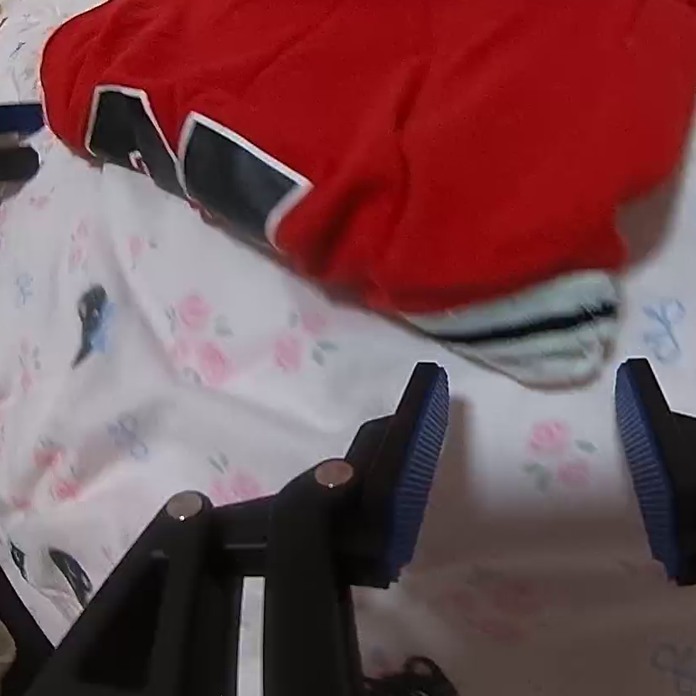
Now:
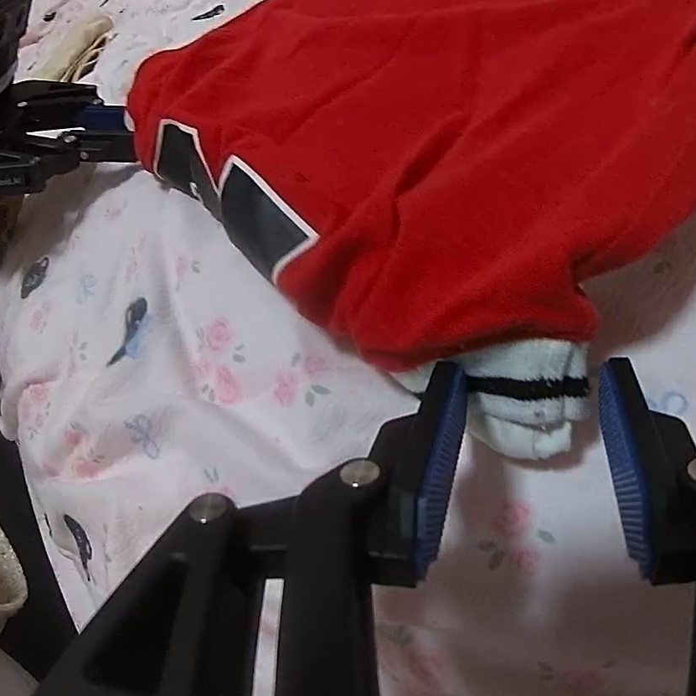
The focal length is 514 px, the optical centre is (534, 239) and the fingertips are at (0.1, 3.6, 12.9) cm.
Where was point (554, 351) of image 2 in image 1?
[591, 281]
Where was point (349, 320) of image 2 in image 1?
[370, 265]
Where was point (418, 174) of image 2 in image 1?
[402, 117]
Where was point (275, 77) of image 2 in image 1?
[214, 35]
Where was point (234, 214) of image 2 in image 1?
[202, 175]
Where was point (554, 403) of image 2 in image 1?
[591, 327]
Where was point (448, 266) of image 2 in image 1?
[475, 203]
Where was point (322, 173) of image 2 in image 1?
[296, 123]
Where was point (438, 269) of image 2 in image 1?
[464, 206]
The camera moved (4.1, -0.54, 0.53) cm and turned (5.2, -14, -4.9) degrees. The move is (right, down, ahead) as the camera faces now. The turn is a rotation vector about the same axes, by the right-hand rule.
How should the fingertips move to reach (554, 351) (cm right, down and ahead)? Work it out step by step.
In image 1: (591, 281)
Lens distortion: small
Corrected for the turn = (591, 281) rotated by (-5.2, 14, 4.9) degrees = (720, 343)
Parallax in x = 720 - 554 = 166 px
Pixels from centre = 720 - 534 = 186 px
Depth = (focal length * move right - pixels from centre * move ahead) / parallax = (514 * 4.1 - 186 * 0.53) / 166 = (2107.4 - 98.58) / 166 = 2008.82 / 166 = 12.1 cm
Right of the camera = (x - centre x) * depth / focal length = (554 - 534) * 12.1 / 514 = 0.5 cm
Down from the camera = (y - centre y) * depth / focal length = (351 - 239) * 12.1 / 514 = 2.6 cm
Offset = (right, down, depth) - fingertips = (0.5, 2.6, 12.1) - (0.1, 3.6, 12.9) = (0.4, -1.0, -0.8) cm
Would the fingertips close on that exact spot? maybe
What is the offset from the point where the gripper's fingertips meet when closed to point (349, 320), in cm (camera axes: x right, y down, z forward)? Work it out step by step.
In image 1: (370, 265)
Lens distortion: small
Corrected for the turn = (370, 265) rotated by (-5.2, 14, 4.9) degrees = (497, 302)
Parallax in x = 497 - 349 = 148 px
Pixels from centre = 497 - 534 = -37 px
Depth = (focal length * move right - pixels from centre * move ahead) / parallax = (514 * 4.1 - (-37) * 0.53) / 148 = (2107.4 - (-19.61)) / 148 = 2127.01 / 148 = 14.4 cm
Right of the camera: about -5.5 cm
Down from the camera: about 2.4 cm
Offset = (right, down, depth) - fingertips = (-5.5, 2.4, 14.4) - (0.1, 3.6, 12.9) = (-5.6, -1.2, 1.5) cm
Would the fingertips close on that exact spot? no
